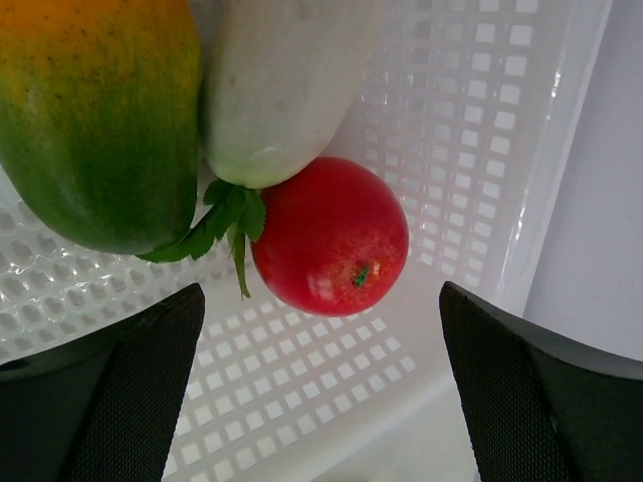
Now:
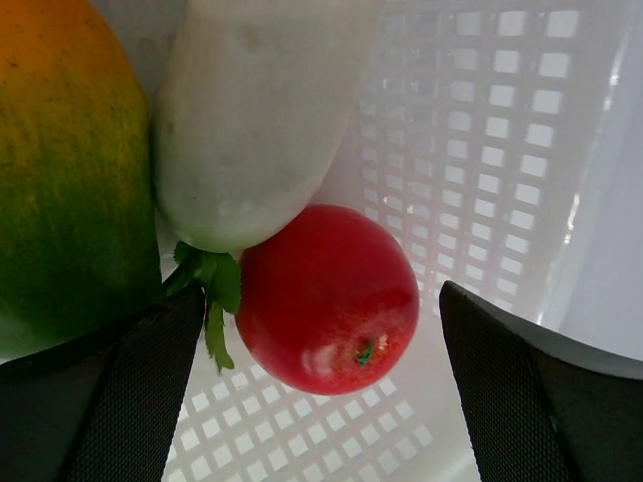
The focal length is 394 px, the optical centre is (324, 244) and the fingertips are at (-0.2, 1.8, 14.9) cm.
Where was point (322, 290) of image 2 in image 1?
[328, 217]
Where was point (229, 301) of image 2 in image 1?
[254, 228]
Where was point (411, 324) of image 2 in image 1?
[401, 257]
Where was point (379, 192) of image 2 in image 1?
[378, 168]
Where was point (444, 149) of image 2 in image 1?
[432, 132]
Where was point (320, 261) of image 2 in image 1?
[328, 196]
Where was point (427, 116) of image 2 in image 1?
[420, 106]
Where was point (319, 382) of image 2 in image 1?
[321, 298]
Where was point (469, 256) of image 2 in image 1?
[450, 221]
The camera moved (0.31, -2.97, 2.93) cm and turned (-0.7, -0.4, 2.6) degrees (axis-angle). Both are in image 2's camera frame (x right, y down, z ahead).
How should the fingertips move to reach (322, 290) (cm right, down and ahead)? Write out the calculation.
Match in image 1: (328, 217)
Lens distortion: small
With the camera's turn undone = (328, 217) rotated by (0.7, 0.4, -2.6) degrees = (329, 212)
Parallax in y = 212 - 290 = -78 px
Pixels from centre = 212 - 244 = -32 px
Depth = (focal length * move down - pixels from centre * move ahead) / parallax = (394 * (-2.97) - (-32) * 2.93) / (-78) = (-1170.18 - (-93.76)) / (-78) = -1076.42 / (-78) = 13.8 cm
Right of the camera = (x - centre x) * depth / focal length = (322 - 324) * 13.8 / 394 = -0.1 cm
Down from the camera = (y - centre y) * depth / focal length = (290 - 244) * 13.8 / 394 = 1.6 cm
From the fingertips = (right, down, depth) - fingertips = (-0.1, 1.6, 13.8) - (-0.2, 1.8, 14.9) = (0.1, -0.2, -1.1) cm
Between the fingers? yes
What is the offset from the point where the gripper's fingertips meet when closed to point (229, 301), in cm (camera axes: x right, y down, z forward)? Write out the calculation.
Match in image 1: (254, 228)
Lens distortion: small
With the camera's turn undone = (254, 228) rotated by (0.7, 0.4, -2.6) degrees = (256, 226)
Parallax in y = 226 - 301 = -75 px
Pixels from centre = 226 - 244 = -18 px
Depth = (focal length * move down - pixels from centre * move ahead) / parallax = (394 * (-2.97) - (-18) * 2.93) / (-75) = (-1170.18 - (-52.74)) / (-75) = -1117.44 / (-75) = 14.9 cm
Right of the camera = (x - centre x) * depth / focal length = (229 - 324) * 14.9 / 394 = -3.6 cm
Down from the camera = (y - centre y) * depth / focal length = (301 - 244) * 14.9 / 394 = 2.2 cm
From the fingertips = (right, down, depth) - fingertips = (-3.6, 2.2, 14.9) - (-0.2, 1.8, 14.9) = (-3.4, 0.4, 0.0) cm
Between the fingers? maybe
